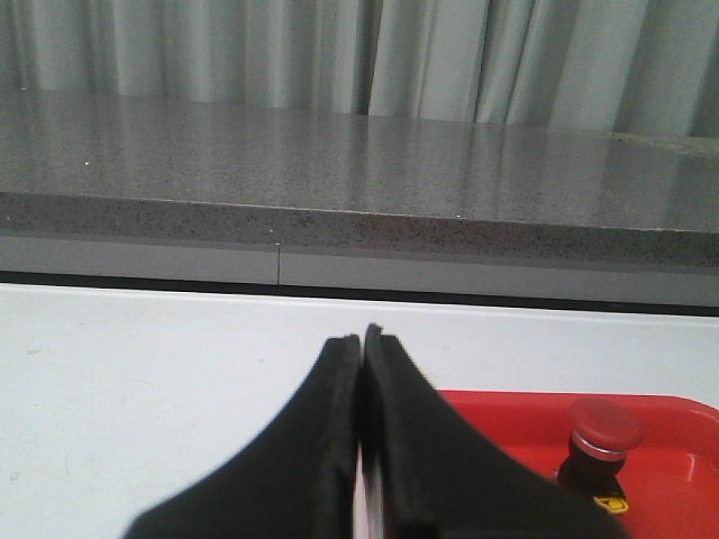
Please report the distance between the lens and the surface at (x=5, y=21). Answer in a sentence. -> The surface at (x=5, y=21) sits about 104.8 cm away.
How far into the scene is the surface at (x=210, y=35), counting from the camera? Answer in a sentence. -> It's about 104.8 cm away.
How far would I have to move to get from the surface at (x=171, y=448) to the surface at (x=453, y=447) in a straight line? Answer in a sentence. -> The distance is about 34.1 cm.
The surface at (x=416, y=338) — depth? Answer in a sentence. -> It's about 51.7 cm away.
